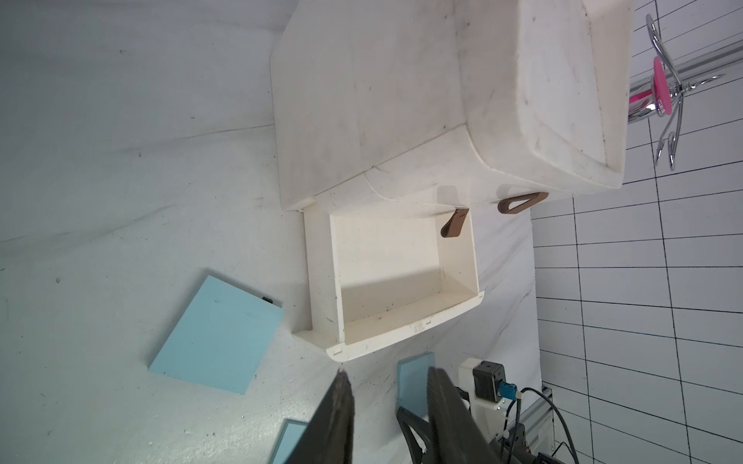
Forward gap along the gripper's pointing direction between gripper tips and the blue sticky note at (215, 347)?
about 10.1 centimetres
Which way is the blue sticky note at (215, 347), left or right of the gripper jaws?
left
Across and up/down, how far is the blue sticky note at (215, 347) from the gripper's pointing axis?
left 15.0 centimetres / down 10.1 centimetres
